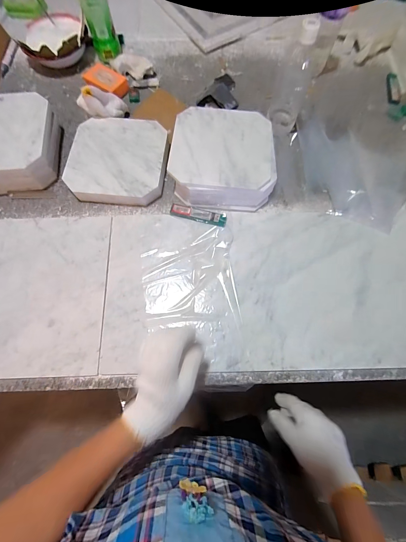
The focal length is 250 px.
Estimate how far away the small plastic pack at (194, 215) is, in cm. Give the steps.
Opposite edges: (170, 209), (226, 221)
Real span ~ 11.6 cm
Span in pixels = sqrt((226 - 170)**2 + (221 - 209)**2) = 57 px
Distance from the camera = focal length * real span / span in pixels = 250 * 11.6 / 57 = 50.9 cm
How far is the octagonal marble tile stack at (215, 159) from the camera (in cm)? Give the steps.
Opposite edges: (167, 161), (276, 162)
Real span ~ 22.9 cm
Span in pixels = sqrt((276 - 167)**2 + (162 - 161)**2) = 109 px
Distance from the camera = focal length * real span / span in pixels = 250 * 22.9 / 109 = 52.5 cm
